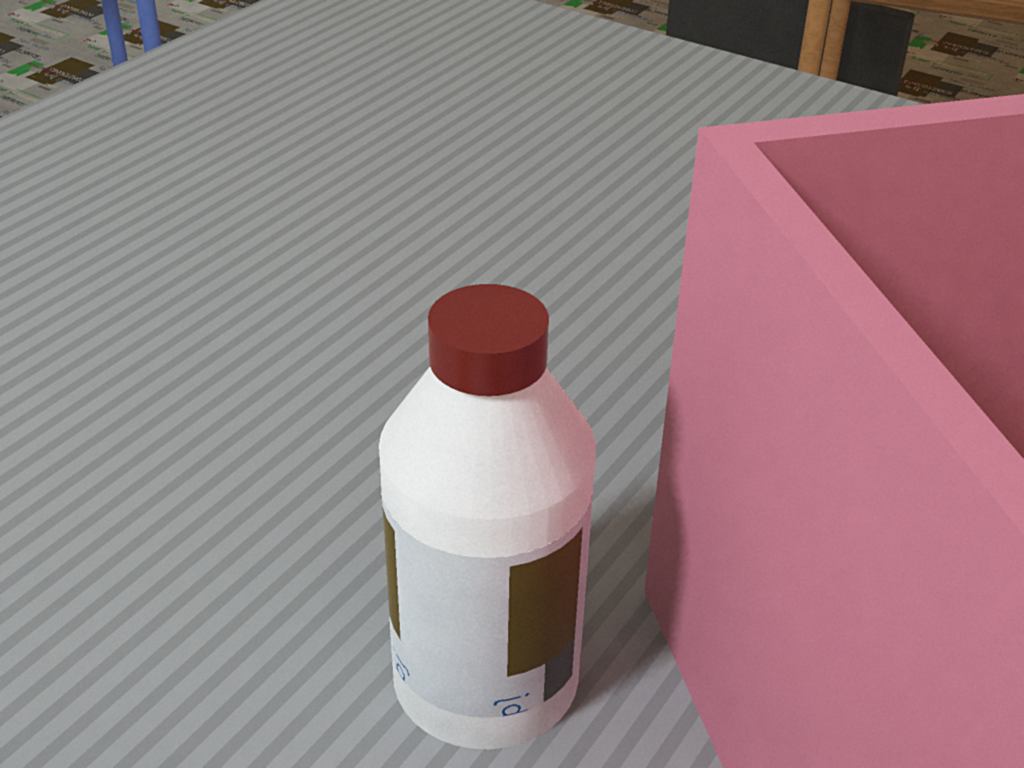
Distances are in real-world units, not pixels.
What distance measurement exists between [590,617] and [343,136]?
0.355 meters

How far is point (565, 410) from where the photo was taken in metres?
0.330

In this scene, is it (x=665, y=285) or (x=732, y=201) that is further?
(x=665, y=285)

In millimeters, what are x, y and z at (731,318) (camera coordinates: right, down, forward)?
(55, -16, 318)

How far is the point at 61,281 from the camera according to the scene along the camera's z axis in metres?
0.566

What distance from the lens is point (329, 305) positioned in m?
0.555

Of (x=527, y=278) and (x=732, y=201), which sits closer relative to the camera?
(x=732, y=201)

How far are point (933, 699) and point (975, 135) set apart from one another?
0.157 meters

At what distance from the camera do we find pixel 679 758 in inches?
14.74

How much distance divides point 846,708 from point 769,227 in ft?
0.357

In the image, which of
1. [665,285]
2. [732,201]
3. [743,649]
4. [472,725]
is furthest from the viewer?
[665,285]

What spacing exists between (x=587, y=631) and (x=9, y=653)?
0.183 m

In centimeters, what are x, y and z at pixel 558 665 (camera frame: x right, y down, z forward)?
(1.3, 8.1, 36.6)

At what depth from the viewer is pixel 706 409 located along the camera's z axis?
1.129 feet

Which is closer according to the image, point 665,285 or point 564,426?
point 564,426

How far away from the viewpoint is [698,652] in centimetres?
37.9

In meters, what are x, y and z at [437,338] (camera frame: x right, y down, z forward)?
(-0.018, -0.011, 0.309)

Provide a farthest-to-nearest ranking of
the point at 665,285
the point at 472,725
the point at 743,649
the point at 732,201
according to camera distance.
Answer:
1. the point at 665,285
2. the point at 472,725
3. the point at 743,649
4. the point at 732,201

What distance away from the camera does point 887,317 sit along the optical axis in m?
0.257

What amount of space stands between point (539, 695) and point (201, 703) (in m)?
0.104

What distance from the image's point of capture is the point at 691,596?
1.242 feet

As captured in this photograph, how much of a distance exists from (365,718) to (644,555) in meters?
0.113

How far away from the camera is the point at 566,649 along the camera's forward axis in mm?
366
